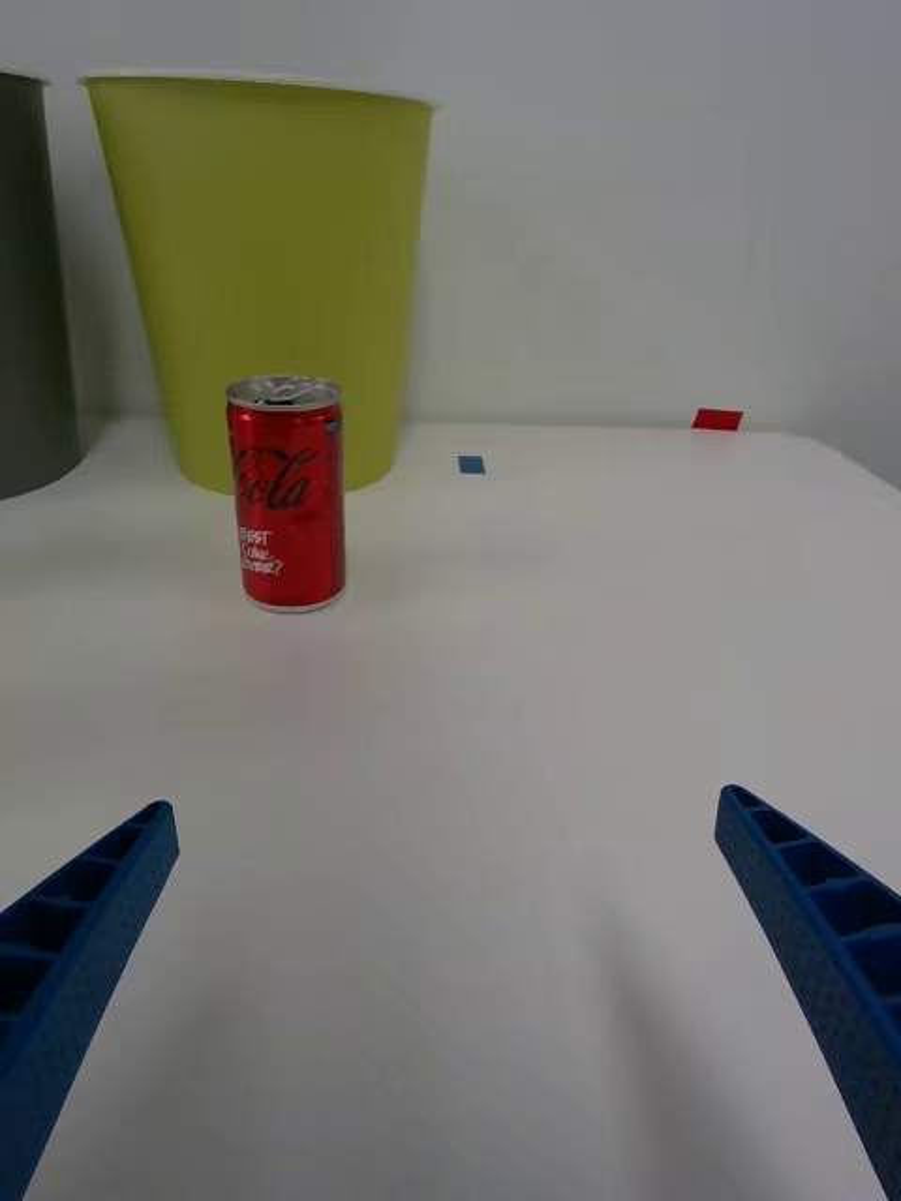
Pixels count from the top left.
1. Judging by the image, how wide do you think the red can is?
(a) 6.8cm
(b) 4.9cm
b
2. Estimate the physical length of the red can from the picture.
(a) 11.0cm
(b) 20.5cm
a
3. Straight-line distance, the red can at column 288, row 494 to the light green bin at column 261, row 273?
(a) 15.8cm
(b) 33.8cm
a
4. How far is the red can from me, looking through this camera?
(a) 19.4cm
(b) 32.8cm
b
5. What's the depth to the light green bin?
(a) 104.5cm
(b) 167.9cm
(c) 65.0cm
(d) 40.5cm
d
